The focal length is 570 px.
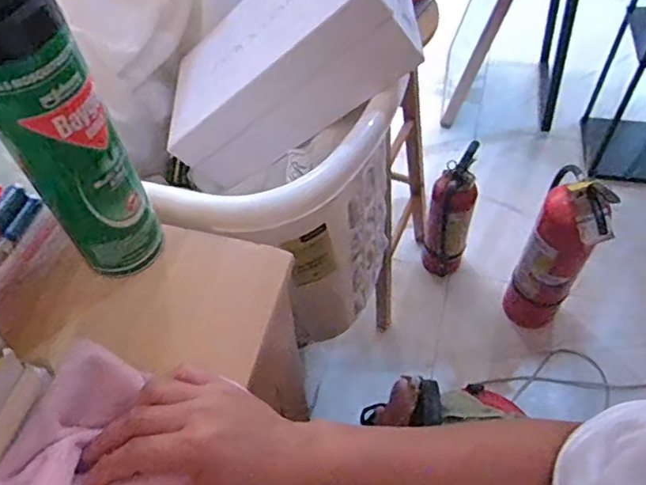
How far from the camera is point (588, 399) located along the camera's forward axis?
134.6 centimetres

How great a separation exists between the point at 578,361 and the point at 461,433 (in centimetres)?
114.2

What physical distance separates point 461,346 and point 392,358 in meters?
0.173

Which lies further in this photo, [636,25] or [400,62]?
[636,25]

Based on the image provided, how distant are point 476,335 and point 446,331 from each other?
7.9cm

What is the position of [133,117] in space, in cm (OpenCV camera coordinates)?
(-24.9, -16.4, 74.6)

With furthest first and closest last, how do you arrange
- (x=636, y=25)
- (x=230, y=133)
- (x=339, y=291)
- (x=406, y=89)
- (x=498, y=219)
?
(x=498, y=219) → (x=636, y=25) → (x=406, y=89) → (x=339, y=291) → (x=230, y=133)

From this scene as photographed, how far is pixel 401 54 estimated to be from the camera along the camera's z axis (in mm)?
584

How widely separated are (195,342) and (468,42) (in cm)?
187.3

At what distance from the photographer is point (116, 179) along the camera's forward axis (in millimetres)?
385

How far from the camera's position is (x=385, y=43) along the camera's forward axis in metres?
0.579

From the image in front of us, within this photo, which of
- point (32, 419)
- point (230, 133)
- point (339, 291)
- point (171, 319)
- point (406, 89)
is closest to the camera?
point (32, 419)

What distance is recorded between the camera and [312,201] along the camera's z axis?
1.907 feet

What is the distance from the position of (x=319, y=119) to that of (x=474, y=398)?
0.537 m

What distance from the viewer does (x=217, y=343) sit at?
41.6 centimetres

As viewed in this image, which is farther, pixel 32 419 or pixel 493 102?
pixel 493 102

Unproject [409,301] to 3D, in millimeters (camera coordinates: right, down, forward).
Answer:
(225, 155, 1480)

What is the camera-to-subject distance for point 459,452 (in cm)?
39.8

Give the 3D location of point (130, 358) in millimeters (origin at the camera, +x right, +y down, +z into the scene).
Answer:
(-136, 82, 404)

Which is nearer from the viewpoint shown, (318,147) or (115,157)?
(115,157)

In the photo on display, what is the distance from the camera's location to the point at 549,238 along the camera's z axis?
1.219 meters

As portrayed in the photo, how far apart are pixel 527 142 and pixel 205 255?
5.322ft

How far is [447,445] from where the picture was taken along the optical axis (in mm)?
399
